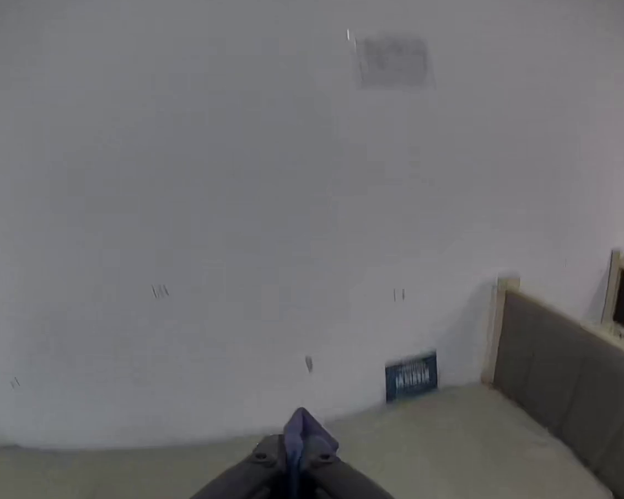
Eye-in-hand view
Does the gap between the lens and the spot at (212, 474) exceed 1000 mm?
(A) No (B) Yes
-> A
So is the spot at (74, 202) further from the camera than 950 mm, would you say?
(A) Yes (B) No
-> B
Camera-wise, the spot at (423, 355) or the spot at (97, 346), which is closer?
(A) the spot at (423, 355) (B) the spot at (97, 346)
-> B
